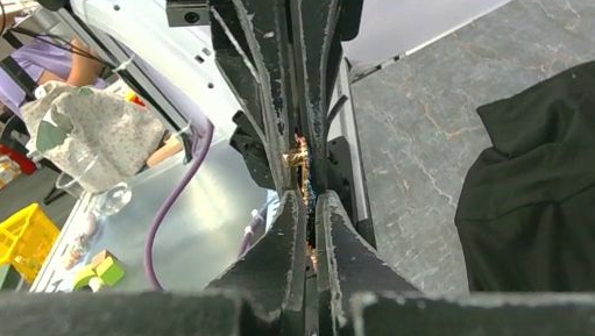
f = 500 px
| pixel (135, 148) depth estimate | 90cm |
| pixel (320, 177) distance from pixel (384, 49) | 67cm |
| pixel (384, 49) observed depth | 78cm |
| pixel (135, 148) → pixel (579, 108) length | 72cm |
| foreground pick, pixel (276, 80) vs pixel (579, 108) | pixel (276, 80) |
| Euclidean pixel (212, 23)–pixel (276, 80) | 6cm |
